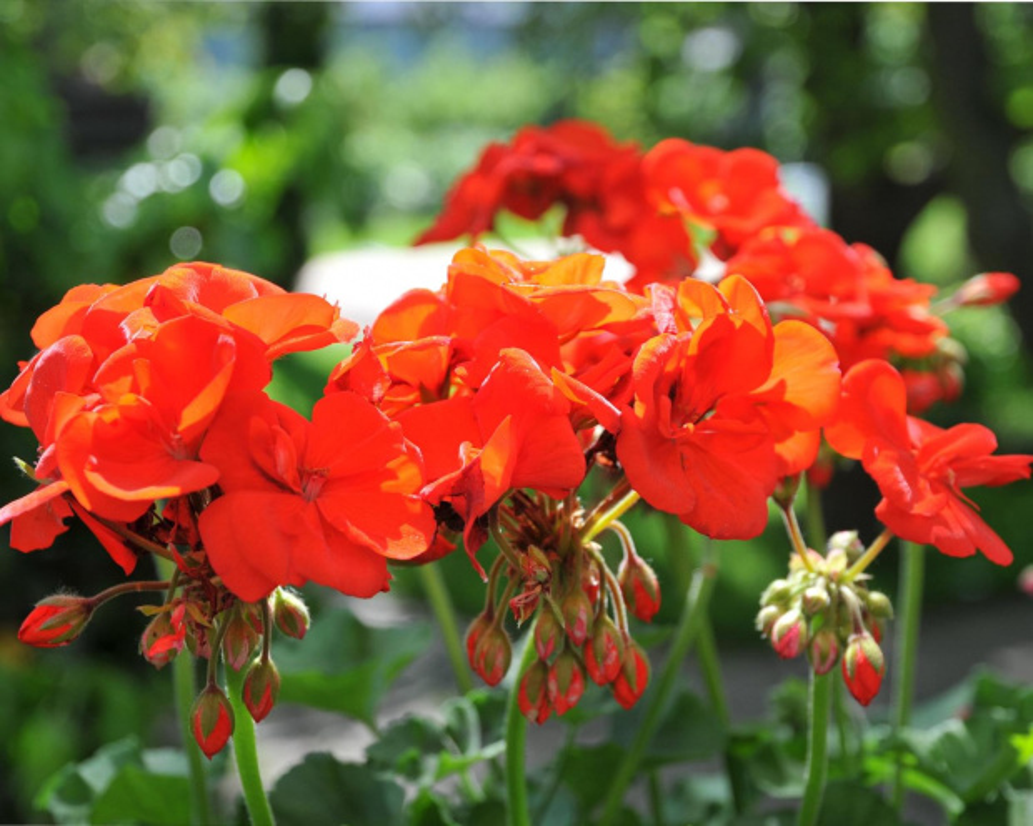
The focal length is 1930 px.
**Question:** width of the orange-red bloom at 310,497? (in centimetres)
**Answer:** 4.1 cm.

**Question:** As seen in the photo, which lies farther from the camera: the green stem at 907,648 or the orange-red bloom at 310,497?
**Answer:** The green stem.

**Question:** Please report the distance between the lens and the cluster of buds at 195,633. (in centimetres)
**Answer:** 39.1 cm.

